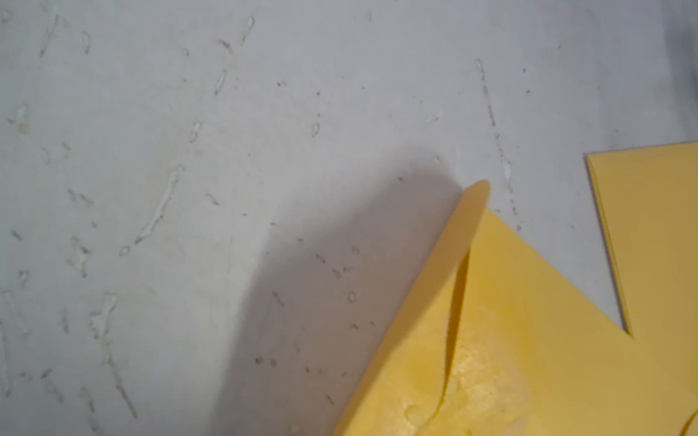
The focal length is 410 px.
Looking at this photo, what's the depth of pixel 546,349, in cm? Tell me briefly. Seen from the camera, pixel 546,349 lies at a depth of 13.3 cm.
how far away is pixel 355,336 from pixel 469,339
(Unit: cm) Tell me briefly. Between pixel 469,339 and pixel 355,336, the distance is 3.5 cm.
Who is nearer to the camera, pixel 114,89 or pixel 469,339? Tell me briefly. Checking pixel 114,89 against pixel 469,339, the one with less depth is pixel 114,89.
